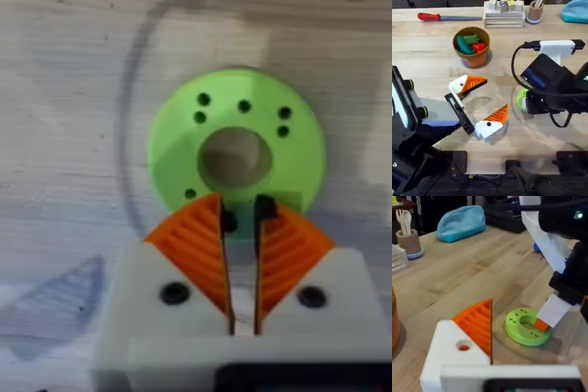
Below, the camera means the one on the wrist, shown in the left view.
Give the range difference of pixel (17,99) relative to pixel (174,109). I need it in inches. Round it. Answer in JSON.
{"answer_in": 1}
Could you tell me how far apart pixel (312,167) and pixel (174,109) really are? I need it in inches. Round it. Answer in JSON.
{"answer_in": 3}
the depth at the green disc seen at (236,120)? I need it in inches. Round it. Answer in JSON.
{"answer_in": 7}
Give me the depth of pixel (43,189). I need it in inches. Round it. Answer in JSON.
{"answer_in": 9}
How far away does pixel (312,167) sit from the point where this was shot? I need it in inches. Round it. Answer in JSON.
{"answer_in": 8}
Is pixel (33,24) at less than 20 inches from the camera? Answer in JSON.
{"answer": true}
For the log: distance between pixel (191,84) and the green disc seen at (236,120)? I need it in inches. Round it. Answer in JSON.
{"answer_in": 1}
